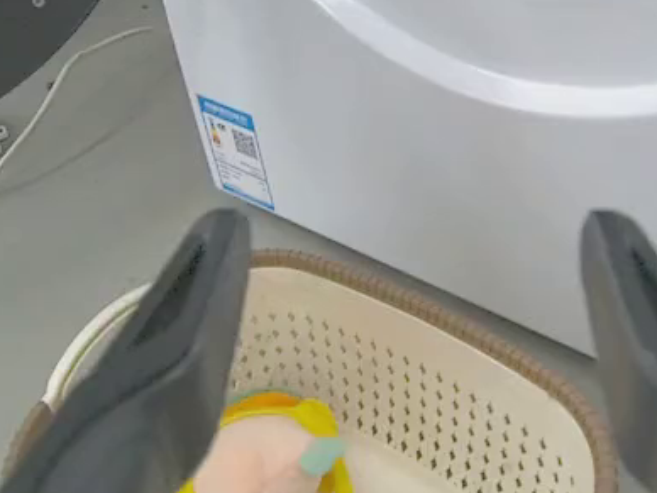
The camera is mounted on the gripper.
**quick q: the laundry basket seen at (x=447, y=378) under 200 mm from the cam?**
no

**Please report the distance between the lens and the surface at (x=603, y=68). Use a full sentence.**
Along the camera's viewing axis, the surface at (x=603, y=68) is 470 mm out.

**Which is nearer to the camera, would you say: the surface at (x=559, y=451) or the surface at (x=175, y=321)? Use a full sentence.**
Of the two, the surface at (x=559, y=451) and the surface at (x=175, y=321), the one nearest the camera is the surface at (x=175, y=321).

